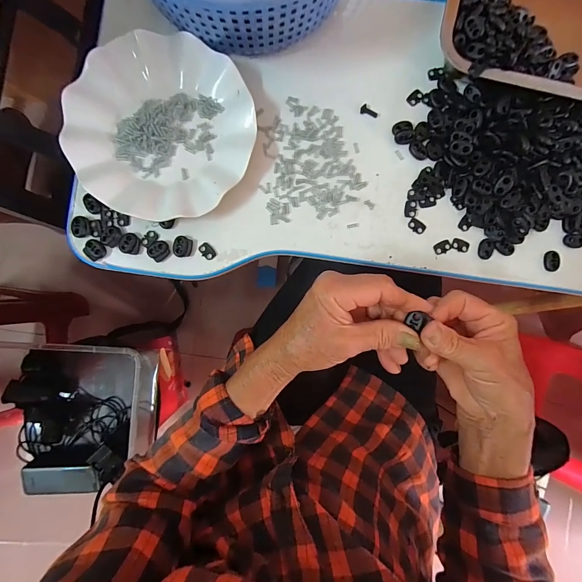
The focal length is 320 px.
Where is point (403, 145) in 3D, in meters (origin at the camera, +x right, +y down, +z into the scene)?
(0.122, -0.157, 0.347)

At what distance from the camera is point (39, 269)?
1.039 m

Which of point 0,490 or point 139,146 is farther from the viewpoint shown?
point 0,490

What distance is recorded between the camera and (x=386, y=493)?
0.372m

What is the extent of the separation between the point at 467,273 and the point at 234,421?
0.932 ft

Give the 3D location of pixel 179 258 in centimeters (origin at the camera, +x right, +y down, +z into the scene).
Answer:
(-11.6, -3.4, 33.8)

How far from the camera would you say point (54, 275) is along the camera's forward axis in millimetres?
1063

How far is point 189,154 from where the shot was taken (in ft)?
1.131

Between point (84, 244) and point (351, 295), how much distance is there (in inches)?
11.02

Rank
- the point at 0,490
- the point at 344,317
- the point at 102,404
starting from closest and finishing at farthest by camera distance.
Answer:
the point at 344,317 → the point at 102,404 → the point at 0,490

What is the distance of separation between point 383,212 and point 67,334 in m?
0.940

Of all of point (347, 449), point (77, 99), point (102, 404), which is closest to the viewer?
point (77, 99)

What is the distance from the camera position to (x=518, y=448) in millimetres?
273

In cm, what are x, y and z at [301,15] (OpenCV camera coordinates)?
(1.0, -25.6, 30.1)

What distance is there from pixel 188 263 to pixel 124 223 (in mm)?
81

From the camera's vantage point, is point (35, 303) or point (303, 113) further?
point (35, 303)

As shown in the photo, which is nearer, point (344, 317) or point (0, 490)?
point (344, 317)

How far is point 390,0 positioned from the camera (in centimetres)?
35.8

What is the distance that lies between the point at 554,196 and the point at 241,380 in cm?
35.8

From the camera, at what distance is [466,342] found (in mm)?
253

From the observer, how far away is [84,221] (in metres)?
0.341

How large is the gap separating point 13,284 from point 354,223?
44.85 inches

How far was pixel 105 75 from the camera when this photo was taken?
333 millimetres
